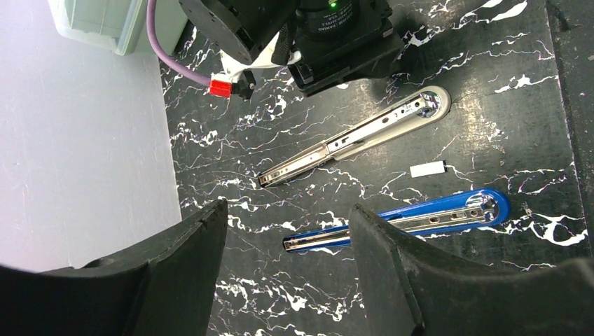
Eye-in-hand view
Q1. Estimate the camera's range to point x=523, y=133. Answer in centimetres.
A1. 27.0 centimetres

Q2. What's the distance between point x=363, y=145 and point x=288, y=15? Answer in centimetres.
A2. 21.4 centimetres

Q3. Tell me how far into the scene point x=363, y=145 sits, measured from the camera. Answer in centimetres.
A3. 37.1 centimetres

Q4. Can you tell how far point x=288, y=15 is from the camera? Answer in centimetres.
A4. 18.9 centimetres

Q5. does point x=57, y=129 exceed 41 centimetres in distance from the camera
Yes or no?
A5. Yes

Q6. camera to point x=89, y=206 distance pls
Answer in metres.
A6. 0.599 metres

